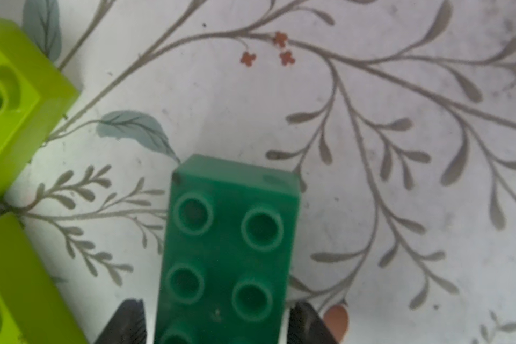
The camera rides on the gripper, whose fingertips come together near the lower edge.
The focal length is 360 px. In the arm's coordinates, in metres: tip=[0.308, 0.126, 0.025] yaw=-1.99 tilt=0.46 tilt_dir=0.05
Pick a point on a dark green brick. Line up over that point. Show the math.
Dark green brick: at (226, 288)
Going straight down, the gripper lands at: (218, 325)
Offset right in the image ≈ 0.004 m
Offset up in the image ≈ 0.014 m
Image right, in the arm's axes = (cos(yaw), sin(yaw)) = (cos(-1.99), sin(-1.99)) = (-0.407, -0.913)
Image up, in the arm's axes = (-sin(yaw), cos(yaw)) = (0.913, -0.407)
Move = offset right * image right + offset up * image up = 0.004 * (-0.407, -0.913) + 0.014 * (0.913, -0.407) = (0.011, -0.009) m
New position = tip + move = (0.308, 0.126) + (0.011, -0.009) = (0.319, 0.117) m
Distance to move = sqrt(0.011^2 + (-0.009)^2) = 0.014 m
Lined up already (within 0.02 m)? 0.014 < 0.02, so yes
